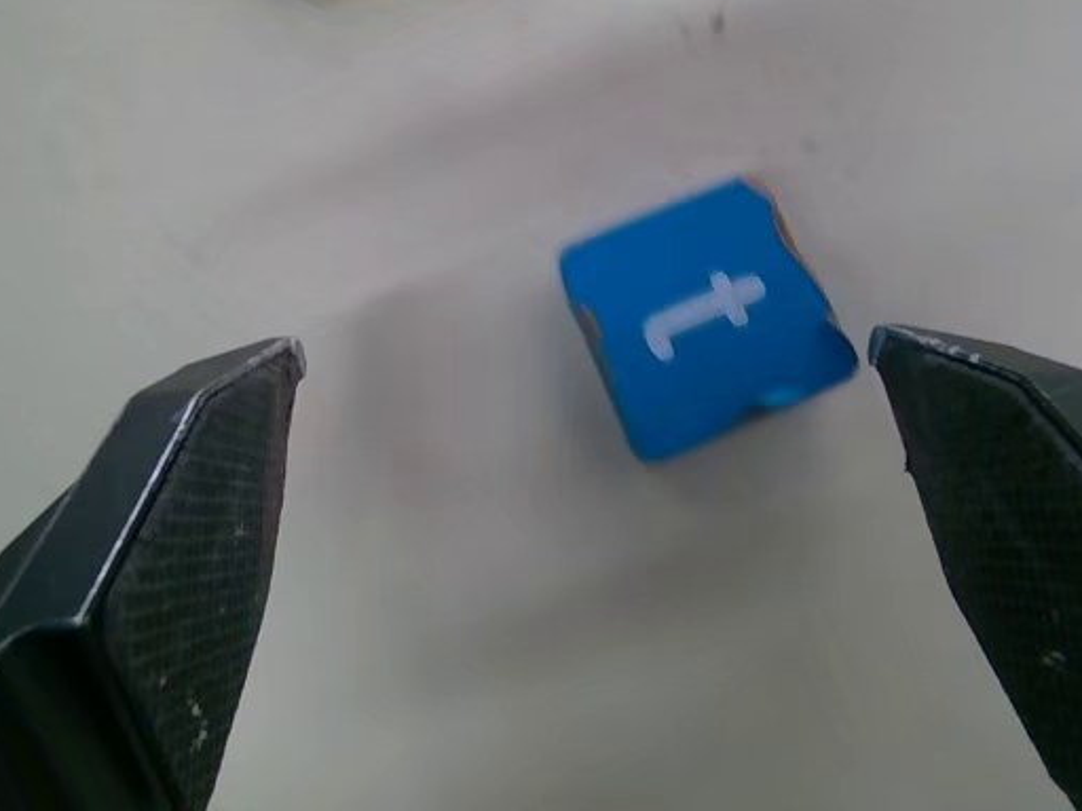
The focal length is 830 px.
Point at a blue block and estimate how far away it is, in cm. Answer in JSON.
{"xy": [709, 324], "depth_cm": 10.2}
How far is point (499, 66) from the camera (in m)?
0.128
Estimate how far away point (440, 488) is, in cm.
10.8
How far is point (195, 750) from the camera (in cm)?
6.7
